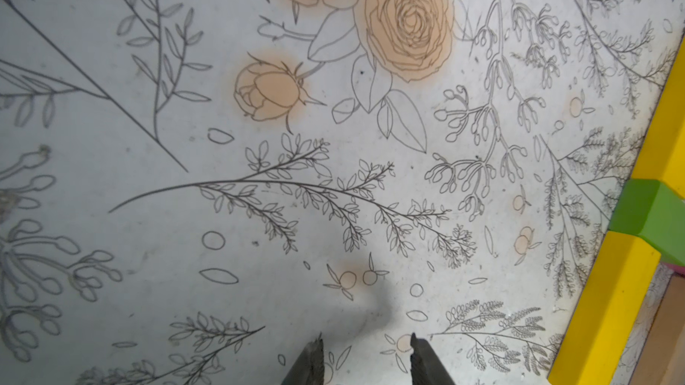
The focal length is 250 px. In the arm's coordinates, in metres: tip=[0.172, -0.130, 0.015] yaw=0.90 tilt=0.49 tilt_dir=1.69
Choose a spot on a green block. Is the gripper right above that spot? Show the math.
Green block: at (653, 216)
Where the gripper would land: (355, 338)
Gap right in the image: about 0.163 m
Gap up in the image: about 0.039 m
Image right, in the arm's axes = (cos(yaw), sin(yaw)) = (cos(0.90), sin(0.90)) = (0.622, 0.783)
Image up, in the arm's axes = (-sin(yaw), cos(yaw)) = (-0.783, 0.622)
Move = gap right * image right + gap up * image up = 0.163 * (0.622, 0.783) + 0.039 * (-0.783, 0.622) = (0.071, 0.152) m
New position = tip + move = (0.172, -0.130) + (0.071, 0.152) = (0.243, 0.022) m
Length of the move = sqrt(0.071^2 + 0.152^2) = 0.168 m
Lined up (within 0.02 m)? 0.168 >= 0.02, so no
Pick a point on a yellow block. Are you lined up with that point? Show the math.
Yellow block: at (623, 270)
Where the gripper would land: (355, 338)
Gap right in the image: about 0.147 m
Gap up in the image: about 0.012 m
Image right, in the arm's axes = (cos(yaw), sin(yaw)) = (cos(0.90), sin(0.90)) = (0.622, 0.783)
Image up, in the arm's axes = (-sin(yaw), cos(yaw)) = (-0.783, 0.622)
Move = gap right * image right + gap up * image up = 0.147 * (0.622, 0.783) + 0.012 * (-0.783, 0.622) = (0.082, 0.123) m
New position = tip + move = (0.172, -0.130) + (0.082, 0.123) = (0.254, -0.007) m
Length of the move = sqrt(0.082^2 + 0.123^2) = 0.148 m
Lined up (within 0.02 m)? 0.148 >= 0.02, so no
